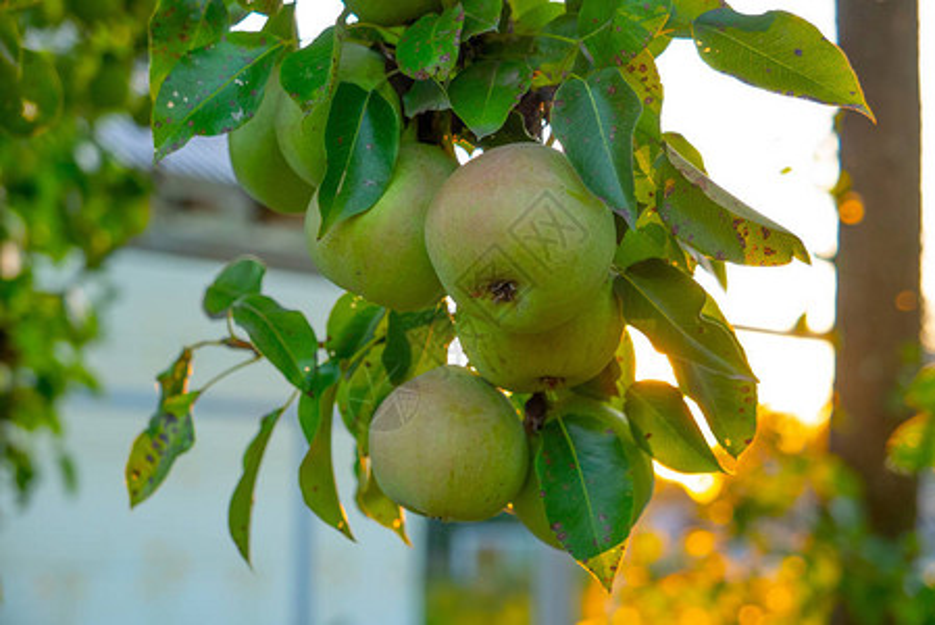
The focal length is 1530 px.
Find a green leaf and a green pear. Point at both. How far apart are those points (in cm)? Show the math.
Green leaf: at (779, 57), depth ≈ 56.5 cm
Green pear: at (521, 238), depth ≈ 52.0 cm
Difference in the image plane ≈ 11.9 cm
Depth difference = 56.5 - 52.0 = 4.5 cm
Straight-line distance = √(difference in the image plane² + depth difference²) = √(11.9² + 4.5²) = 12.7 cm
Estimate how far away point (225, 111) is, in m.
0.571
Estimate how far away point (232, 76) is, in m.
0.575
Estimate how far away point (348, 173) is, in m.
0.553
